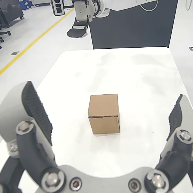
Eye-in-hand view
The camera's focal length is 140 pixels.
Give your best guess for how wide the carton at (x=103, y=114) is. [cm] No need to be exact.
8 centimetres

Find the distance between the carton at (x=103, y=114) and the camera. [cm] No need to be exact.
36 centimetres

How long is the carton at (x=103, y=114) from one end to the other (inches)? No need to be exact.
5 inches

